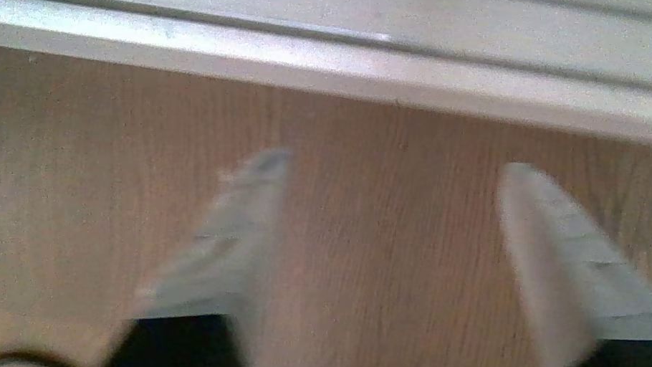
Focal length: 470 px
Operator: Measure the straight-line distance from the point at 35,277 to the point at 10,226. In inches, please. A rough figure will do. Leave out the unit.
Robot: 2
Operator: farther from camera: the point at 392,267 than the point at 350,3? Yes or no?
Robot: yes
Operator: Estimate depth: the point at 35,277. In inches, please. A rough figure will do. Leave out the unit.
Robot: 15
Operator: Depth to the point at 433,274, please. In inches, please. A rough figure will do. Leave out the unit.
Robot: 15
Operator: At what distance from the camera does the point at 10,226 appear (inches)? A rough figure will do. Leave out the unit.
Robot: 15
Operator: Could you estimate how far the point at 372,297 is from the camera (inches)? A rough figure will do. Leave out the unit.
Robot: 15
